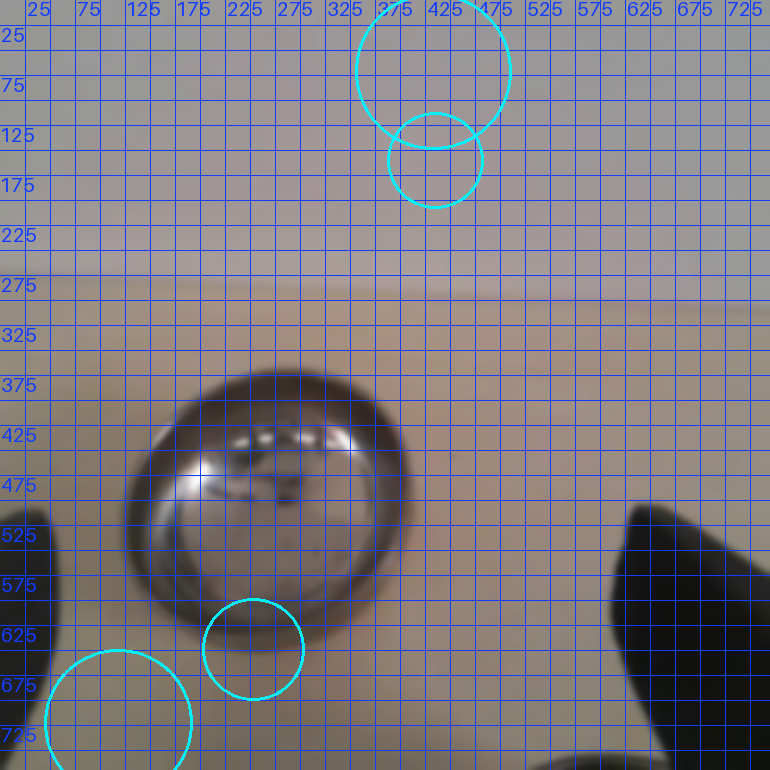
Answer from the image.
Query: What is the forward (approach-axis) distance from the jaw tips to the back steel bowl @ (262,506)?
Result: around 27.6 centimetres
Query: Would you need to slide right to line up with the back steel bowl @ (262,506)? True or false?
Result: false
